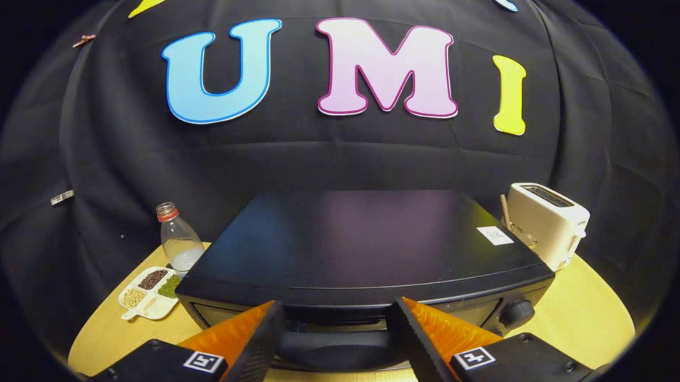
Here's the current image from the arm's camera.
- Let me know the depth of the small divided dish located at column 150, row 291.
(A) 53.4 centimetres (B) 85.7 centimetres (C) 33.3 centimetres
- (C)
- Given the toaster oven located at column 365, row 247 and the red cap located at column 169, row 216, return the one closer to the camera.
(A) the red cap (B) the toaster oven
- (B)
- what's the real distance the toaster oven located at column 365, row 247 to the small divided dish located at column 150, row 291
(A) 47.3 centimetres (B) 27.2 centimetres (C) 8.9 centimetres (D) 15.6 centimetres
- (A)
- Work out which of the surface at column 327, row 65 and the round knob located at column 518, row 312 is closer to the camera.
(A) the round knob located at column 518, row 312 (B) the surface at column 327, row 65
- (A)
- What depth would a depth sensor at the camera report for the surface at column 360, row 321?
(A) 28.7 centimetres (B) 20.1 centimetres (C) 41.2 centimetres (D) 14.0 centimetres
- (D)
